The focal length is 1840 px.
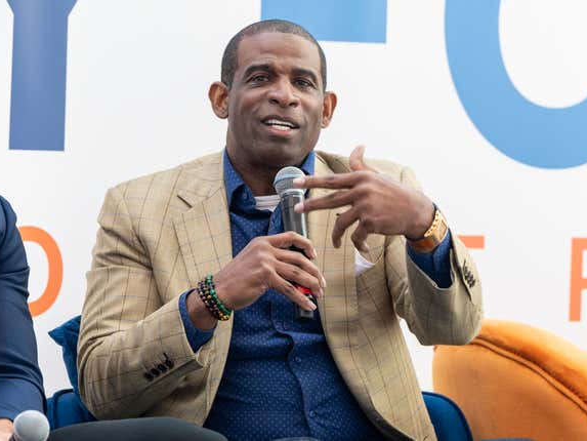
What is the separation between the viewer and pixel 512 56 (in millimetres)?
6643

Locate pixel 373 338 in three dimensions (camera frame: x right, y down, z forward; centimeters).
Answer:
(21, 31, 475)

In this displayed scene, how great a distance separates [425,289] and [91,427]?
1567mm

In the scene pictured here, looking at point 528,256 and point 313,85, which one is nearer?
point 313,85

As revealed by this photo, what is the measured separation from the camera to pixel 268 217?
493cm

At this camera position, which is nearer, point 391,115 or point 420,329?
point 420,329

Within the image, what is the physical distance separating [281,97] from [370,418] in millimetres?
880

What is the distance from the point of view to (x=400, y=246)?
4.86 m

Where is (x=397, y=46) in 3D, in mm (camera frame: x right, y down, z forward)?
(367, -610, 6462)

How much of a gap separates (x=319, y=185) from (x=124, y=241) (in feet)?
3.28

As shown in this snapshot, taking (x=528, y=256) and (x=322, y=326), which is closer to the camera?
(x=322, y=326)

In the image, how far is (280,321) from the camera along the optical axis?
15.3 ft

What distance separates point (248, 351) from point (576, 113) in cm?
248

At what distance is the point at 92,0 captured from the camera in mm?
6162

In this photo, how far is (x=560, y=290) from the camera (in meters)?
6.64

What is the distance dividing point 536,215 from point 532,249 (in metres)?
0.12

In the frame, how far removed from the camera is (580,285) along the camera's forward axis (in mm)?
6652

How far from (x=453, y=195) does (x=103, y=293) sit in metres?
2.10

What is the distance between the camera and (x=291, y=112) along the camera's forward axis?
4.86 m

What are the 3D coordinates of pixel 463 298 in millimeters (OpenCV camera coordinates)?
(413, 190, 4462)

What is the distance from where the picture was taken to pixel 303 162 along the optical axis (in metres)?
5.06
